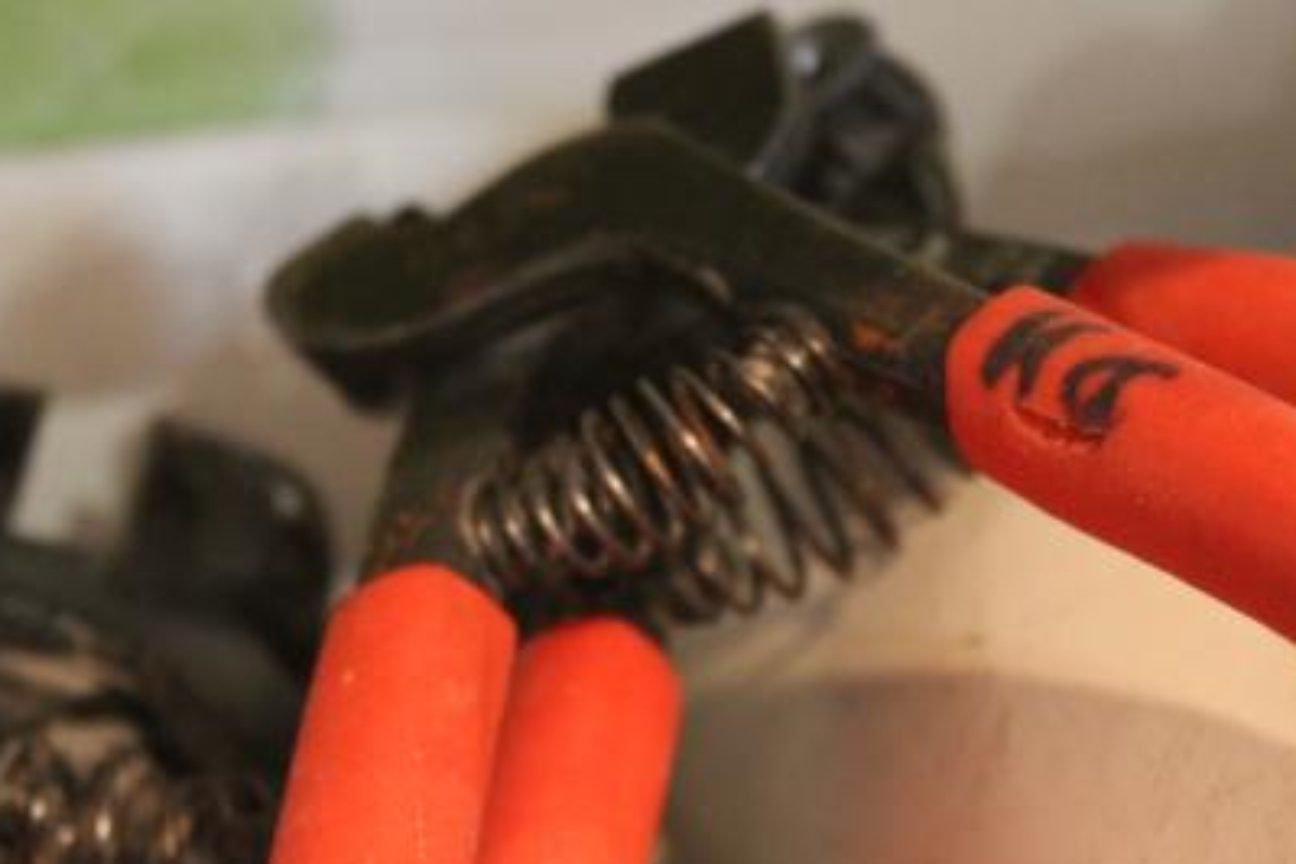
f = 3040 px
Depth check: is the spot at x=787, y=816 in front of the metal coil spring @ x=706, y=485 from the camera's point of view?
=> no
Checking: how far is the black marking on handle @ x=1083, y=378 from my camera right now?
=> 24 centimetres
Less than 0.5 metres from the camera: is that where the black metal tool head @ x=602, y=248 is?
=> yes
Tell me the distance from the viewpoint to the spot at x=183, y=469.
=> 34 centimetres
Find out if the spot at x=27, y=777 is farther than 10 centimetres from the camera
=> yes
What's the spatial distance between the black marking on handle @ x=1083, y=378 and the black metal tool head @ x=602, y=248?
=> 6 centimetres
